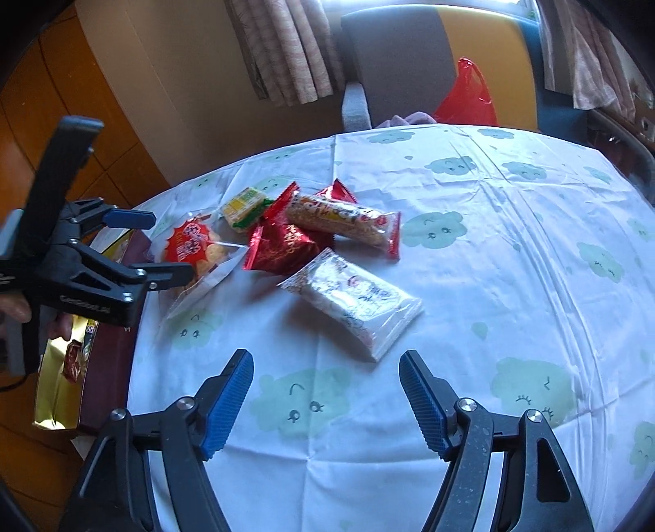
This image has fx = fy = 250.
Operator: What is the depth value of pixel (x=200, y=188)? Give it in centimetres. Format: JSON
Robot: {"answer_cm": 39.4}
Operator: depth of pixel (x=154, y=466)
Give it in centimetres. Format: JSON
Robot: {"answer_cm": 12.3}
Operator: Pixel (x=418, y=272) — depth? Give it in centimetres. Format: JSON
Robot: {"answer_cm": 17.9}
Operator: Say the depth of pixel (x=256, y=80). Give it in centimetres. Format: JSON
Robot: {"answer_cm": 89.2}
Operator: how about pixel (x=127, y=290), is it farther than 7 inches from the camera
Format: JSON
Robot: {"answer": false}
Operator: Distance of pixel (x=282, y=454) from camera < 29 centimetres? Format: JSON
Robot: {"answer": true}
